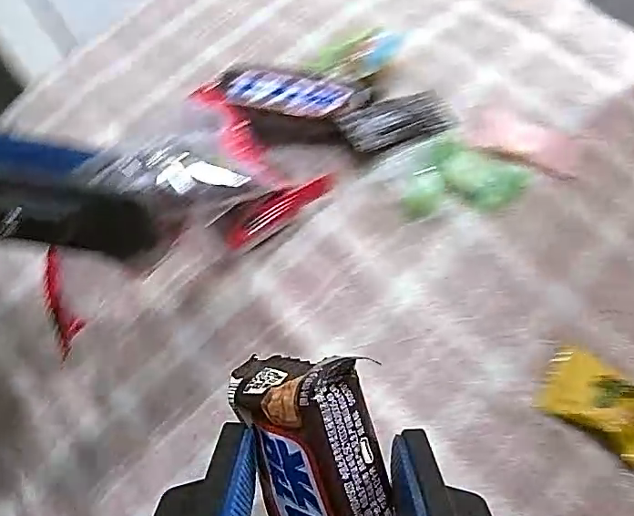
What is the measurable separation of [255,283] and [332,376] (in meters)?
0.140

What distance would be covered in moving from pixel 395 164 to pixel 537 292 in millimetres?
91

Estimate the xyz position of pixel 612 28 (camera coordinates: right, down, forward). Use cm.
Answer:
(17.7, -14.2, 28.6)

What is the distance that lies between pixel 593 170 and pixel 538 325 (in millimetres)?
85

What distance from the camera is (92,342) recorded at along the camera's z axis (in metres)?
0.249

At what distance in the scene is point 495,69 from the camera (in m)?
0.283

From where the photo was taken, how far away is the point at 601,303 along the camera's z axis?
21.0 centimetres

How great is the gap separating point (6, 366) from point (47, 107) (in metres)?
0.193

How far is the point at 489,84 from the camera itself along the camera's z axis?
0.916 ft

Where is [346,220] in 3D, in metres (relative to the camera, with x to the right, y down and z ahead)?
(0.013, -0.017, 0.255)

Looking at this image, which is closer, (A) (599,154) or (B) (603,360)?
(B) (603,360)

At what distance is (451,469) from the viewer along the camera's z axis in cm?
19.2

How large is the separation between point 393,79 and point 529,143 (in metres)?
0.083

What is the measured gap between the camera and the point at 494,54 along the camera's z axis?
28.9 cm

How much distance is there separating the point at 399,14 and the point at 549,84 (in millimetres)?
105

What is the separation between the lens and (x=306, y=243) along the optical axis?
0.832ft

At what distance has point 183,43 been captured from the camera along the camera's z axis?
352 millimetres

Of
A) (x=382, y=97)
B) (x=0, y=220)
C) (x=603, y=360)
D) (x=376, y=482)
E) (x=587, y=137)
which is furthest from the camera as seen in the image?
(x=382, y=97)

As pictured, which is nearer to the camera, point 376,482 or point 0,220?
point 376,482

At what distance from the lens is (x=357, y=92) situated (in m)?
0.278

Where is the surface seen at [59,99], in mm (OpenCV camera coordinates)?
(-180, -114, 354)

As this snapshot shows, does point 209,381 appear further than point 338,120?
No

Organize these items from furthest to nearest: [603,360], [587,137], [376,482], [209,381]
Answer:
[587,137] → [209,381] → [603,360] → [376,482]
